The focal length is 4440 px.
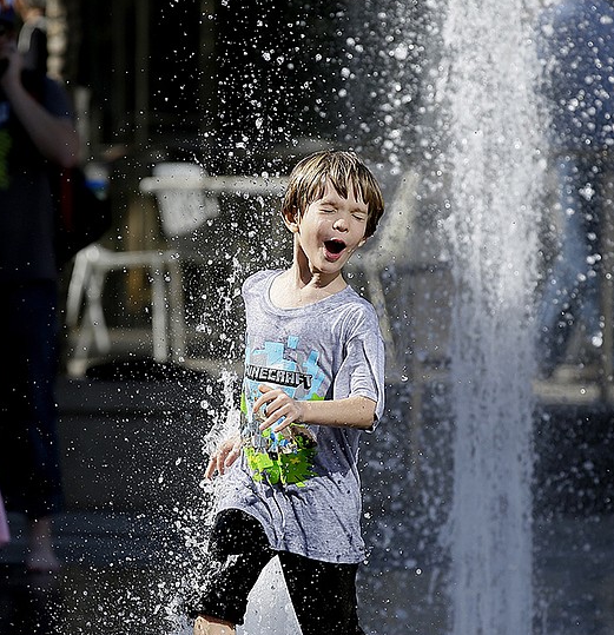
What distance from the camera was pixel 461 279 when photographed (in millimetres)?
13393

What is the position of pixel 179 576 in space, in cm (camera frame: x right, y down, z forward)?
(-38, 77, 1320)

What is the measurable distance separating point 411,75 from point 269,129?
578cm

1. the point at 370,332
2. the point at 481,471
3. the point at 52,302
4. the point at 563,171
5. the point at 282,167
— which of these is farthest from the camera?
the point at 282,167

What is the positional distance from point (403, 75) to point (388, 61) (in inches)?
13.7

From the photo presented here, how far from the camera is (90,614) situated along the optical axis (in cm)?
1368

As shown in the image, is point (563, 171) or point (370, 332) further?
point (563, 171)

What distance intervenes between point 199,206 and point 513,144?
849 cm

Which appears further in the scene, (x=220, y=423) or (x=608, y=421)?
(x=608, y=421)

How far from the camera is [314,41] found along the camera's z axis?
89.2 feet

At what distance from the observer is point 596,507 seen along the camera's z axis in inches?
741

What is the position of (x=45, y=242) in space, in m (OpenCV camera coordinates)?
(-0.90, -0.26, 15.35)

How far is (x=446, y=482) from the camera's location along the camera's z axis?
18.0 metres

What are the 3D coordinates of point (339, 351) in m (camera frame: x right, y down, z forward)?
(0.06, 0.06, 8.33)

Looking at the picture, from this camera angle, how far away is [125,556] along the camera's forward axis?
51.4ft

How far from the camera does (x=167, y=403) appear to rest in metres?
18.4

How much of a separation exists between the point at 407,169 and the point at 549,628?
294 inches

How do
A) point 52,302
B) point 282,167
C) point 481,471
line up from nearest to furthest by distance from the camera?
point 481,471
point 52,302
point 282,167

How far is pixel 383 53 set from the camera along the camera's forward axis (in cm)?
2161

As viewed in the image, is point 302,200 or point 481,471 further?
point 481,471

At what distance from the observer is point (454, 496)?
13197 millimetres

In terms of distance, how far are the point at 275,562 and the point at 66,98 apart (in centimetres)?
570

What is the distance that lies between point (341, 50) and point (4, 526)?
12.7 metres
